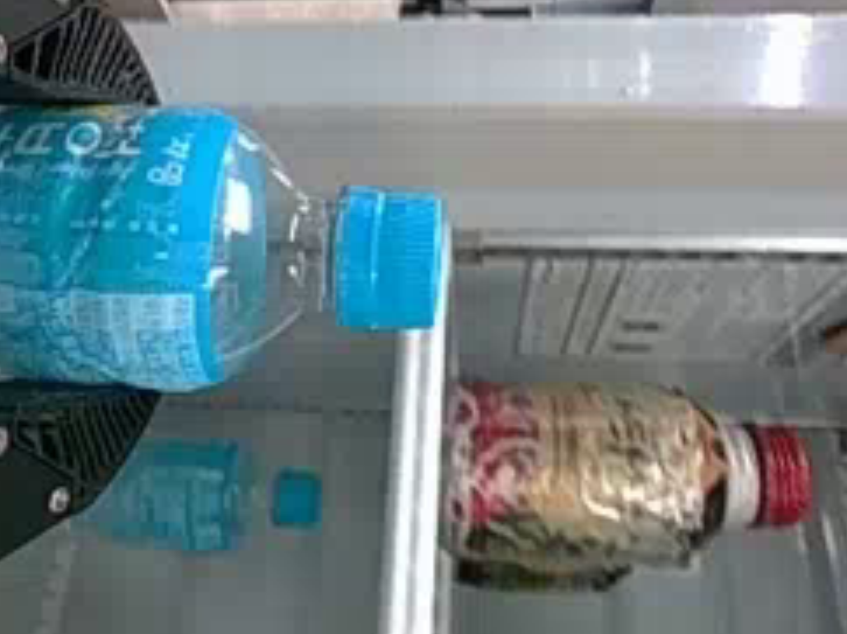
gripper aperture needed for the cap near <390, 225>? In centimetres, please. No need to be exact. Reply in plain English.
The width of the cap near <390, 225> is 2 centimetres.

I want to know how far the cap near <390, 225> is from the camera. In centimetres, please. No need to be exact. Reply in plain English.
The cap near <390, 225> sits 17 centimetres from the camera.

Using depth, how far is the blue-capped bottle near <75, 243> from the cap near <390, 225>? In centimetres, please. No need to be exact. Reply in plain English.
distance from the blue-capped bottle near <75, 243> to the cap near <390, 225> is roughly 6 centimetres

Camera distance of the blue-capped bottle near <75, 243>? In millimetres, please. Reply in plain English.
From where the picture was taken, the blue-capped bottle near <75, 243> is about 138 millimetres away.

